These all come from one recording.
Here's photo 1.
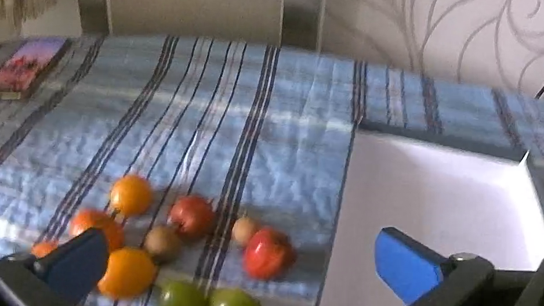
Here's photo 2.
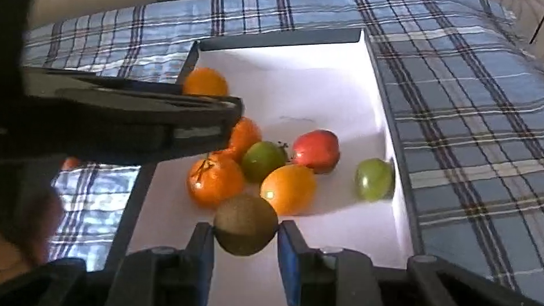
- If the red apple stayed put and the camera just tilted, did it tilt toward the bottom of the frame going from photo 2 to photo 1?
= no
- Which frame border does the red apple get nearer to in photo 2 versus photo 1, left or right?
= right
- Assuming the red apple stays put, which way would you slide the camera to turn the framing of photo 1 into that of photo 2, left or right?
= left
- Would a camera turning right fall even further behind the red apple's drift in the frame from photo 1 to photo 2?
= no
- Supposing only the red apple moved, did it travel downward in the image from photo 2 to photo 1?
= yes
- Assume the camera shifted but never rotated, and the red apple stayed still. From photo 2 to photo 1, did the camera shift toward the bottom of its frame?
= no
